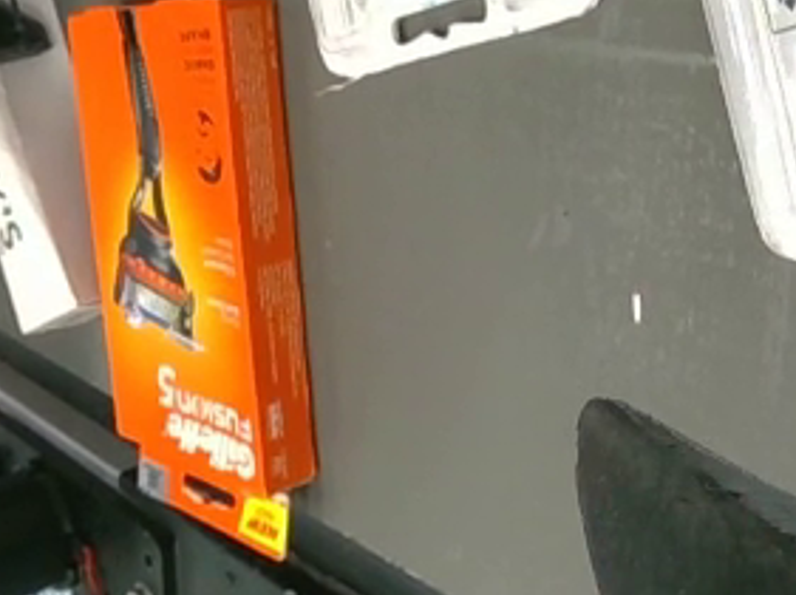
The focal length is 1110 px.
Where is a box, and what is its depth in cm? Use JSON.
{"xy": [179, 83], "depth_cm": 38.5}
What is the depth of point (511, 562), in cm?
34.1
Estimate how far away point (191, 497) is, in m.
0.450
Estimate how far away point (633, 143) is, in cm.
27.7
